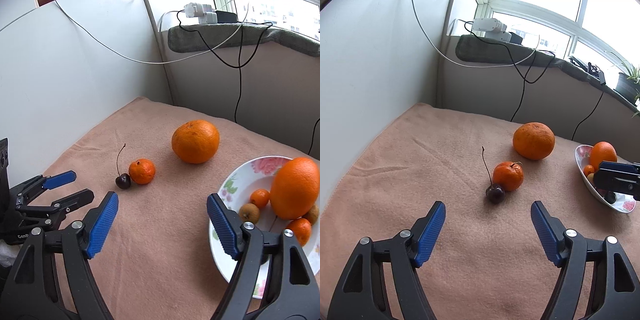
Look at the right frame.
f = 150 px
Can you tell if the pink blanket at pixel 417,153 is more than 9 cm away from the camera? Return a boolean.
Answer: true
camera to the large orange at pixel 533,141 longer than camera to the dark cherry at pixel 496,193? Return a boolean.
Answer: true
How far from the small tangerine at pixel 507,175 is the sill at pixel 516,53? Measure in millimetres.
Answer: It comes to 366 mm.
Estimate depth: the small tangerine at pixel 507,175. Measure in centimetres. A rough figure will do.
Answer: Close to 18 cm.
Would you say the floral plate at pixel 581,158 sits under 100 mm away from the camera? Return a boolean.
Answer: false
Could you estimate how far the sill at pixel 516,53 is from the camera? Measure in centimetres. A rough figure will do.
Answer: 34 cm.
